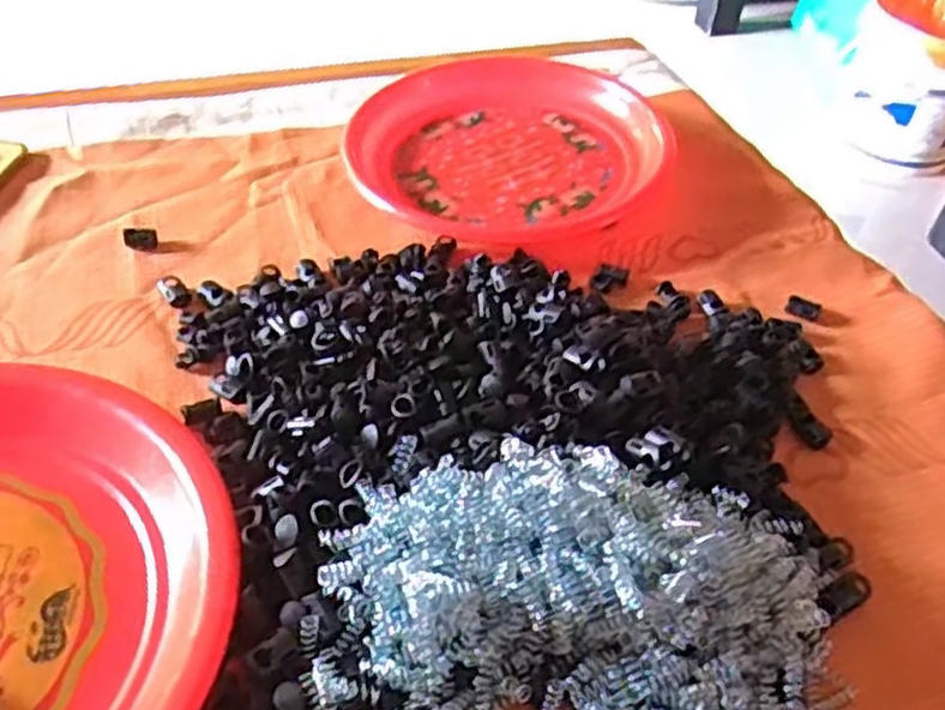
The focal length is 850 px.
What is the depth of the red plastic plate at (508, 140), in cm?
60.0
